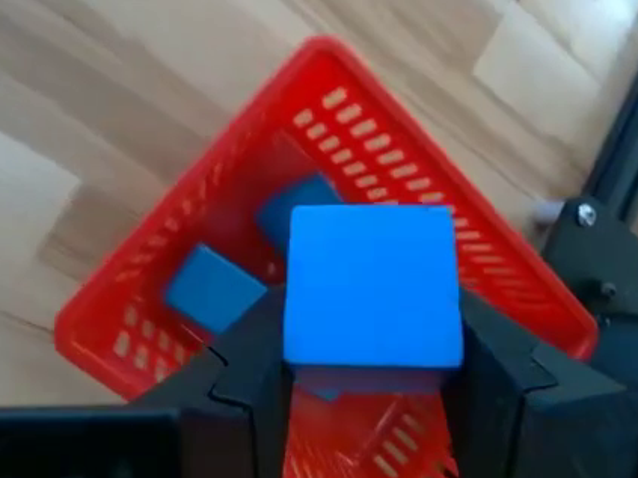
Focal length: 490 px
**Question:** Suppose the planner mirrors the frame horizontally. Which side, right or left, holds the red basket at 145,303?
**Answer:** right

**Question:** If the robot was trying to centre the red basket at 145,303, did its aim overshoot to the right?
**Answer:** yes

